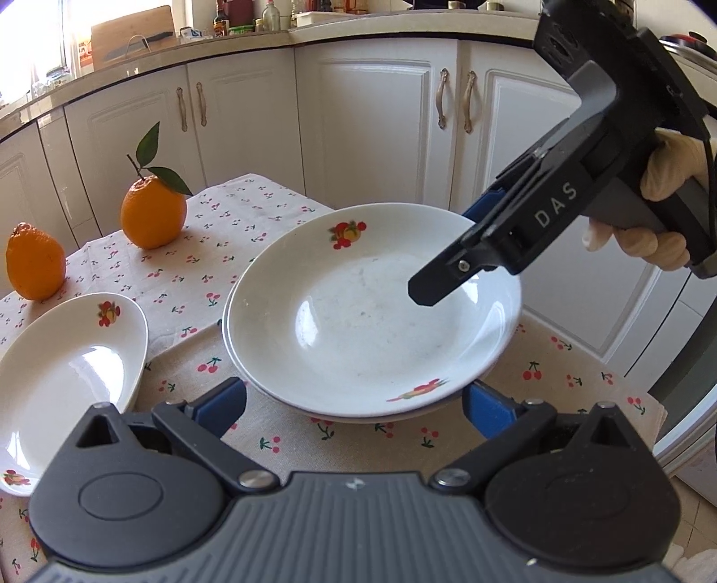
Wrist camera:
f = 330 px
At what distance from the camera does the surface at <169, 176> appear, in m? 0.304m
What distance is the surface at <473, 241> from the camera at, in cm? 13.4cm
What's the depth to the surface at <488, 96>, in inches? 21.9in
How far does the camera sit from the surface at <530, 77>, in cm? 46.4cm
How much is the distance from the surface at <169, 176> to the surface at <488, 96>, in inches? 24.2in
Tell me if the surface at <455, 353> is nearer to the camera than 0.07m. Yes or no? no
